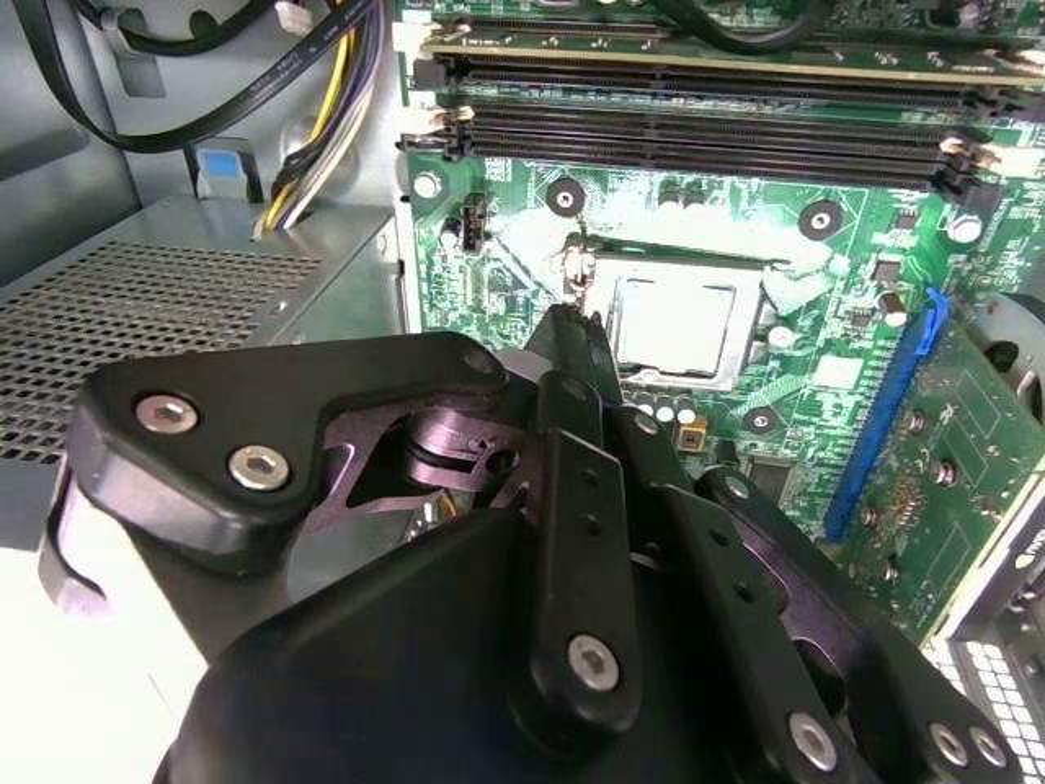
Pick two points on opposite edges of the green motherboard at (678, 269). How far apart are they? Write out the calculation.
Actual size ≈ 18.9 cm
Edges: (410, 269), (1032, 269)
Size in the image = 1032 - 410 = 622 px
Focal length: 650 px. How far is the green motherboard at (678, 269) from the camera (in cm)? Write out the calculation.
Distance = focal length · actual size / size in the image = 650 · 18.9 / 622 = 19.8 cm
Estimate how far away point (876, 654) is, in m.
0.089
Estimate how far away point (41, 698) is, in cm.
13.4
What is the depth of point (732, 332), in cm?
20.7
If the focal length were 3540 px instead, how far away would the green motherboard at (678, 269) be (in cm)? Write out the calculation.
Distance = focal length · actual size / size in the image = 3540 · 18.9 / 622 = 107.6 cm
